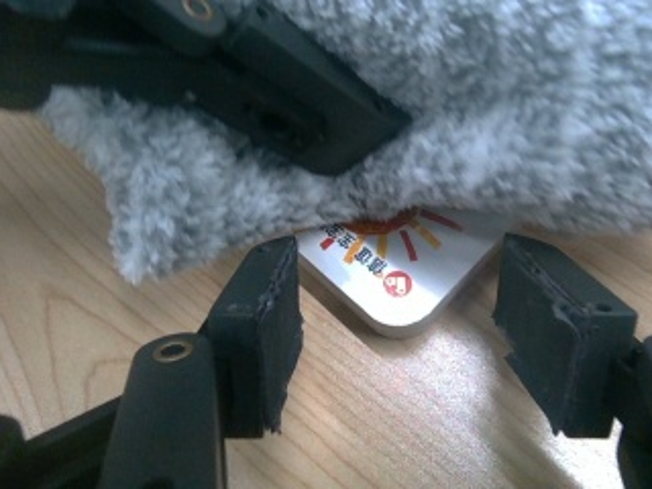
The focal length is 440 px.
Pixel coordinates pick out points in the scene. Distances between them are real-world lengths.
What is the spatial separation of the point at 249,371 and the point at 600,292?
2.16 inches

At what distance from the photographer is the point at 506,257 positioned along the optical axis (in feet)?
0.271

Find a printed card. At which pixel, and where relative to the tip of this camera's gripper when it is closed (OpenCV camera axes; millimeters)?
[394,269], offset (-2, 0, -6)

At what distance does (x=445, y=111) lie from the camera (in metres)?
0.085

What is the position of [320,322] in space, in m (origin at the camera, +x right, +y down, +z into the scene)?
(-0.001, 0.020, 0.113)

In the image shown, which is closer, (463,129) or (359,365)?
(463,129)

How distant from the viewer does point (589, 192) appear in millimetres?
75

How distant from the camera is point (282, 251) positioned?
8.6 cm

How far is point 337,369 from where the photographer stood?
106 millimetres

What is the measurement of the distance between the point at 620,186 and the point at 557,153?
12 millimetres

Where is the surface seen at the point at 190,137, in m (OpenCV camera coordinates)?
(-0.026, -0.021, 0.087)

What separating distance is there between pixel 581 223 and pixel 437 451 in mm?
56

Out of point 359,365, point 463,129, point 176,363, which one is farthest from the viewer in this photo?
point 359,365

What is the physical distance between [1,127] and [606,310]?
0.670 feet

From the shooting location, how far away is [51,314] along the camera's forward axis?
12.6 centimetres

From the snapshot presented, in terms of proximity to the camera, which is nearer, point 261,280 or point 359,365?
point 261,280

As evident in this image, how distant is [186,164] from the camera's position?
0.086 meters

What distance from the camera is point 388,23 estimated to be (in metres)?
0.078
